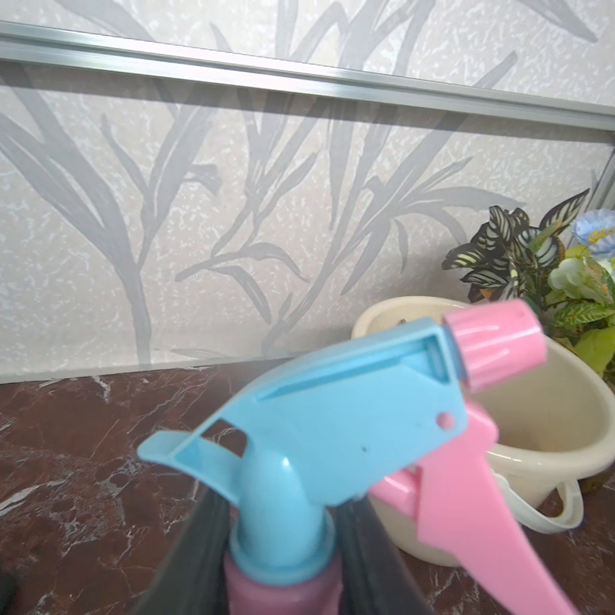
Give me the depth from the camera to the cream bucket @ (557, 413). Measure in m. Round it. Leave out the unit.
0.32
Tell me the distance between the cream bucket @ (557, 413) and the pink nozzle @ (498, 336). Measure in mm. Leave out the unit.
347
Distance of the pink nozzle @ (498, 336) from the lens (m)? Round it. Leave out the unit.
0.06
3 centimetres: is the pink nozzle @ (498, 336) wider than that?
no
